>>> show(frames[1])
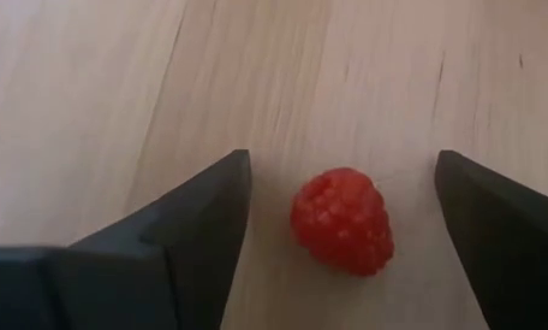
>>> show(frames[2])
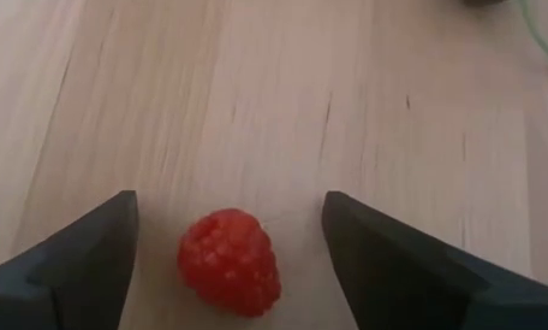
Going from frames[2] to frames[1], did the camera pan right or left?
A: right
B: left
B
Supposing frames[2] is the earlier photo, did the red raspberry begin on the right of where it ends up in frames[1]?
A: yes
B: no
B
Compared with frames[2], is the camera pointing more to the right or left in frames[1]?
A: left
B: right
A
